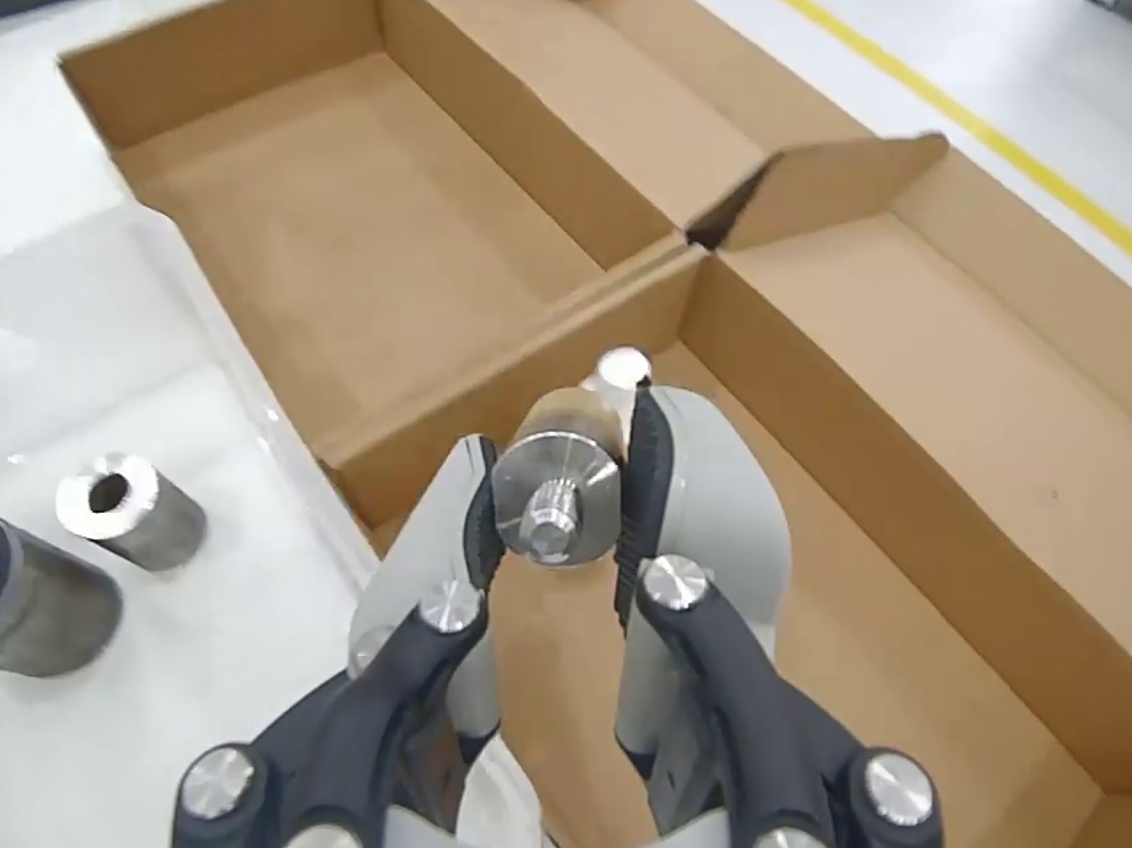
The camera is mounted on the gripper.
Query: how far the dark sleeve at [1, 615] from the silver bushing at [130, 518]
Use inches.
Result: Roughly 2.1 in.
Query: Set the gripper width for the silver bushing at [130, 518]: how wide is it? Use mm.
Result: Something like 36 mm.
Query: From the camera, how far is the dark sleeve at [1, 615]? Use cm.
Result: The depth is 21.5 cm.
